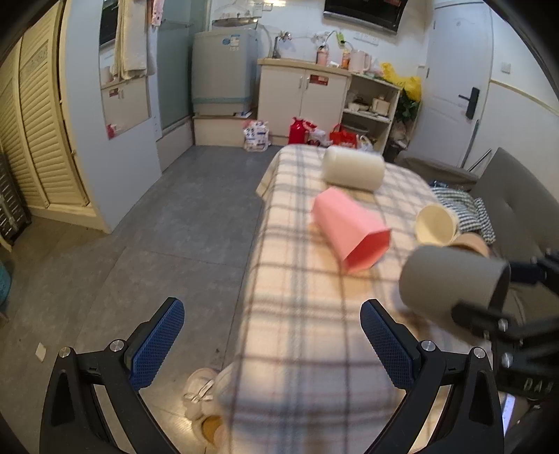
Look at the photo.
Which object has the greater depth, the spot at (x=143, y=231) or the grey cup at (x=450, y=279)?
A. the spot at (x=143, y=231) B. the grey cup at (x=450, y=279)
-> A
Is the spot at (x=390, y=194) out past 30 inches from the camera?
A. Yes B. No
-> B
Camera distance of the spot at (x=416, y=294)?
A. 9 inches B. 14 inches C. 6 inches D. 23 inches
-> C
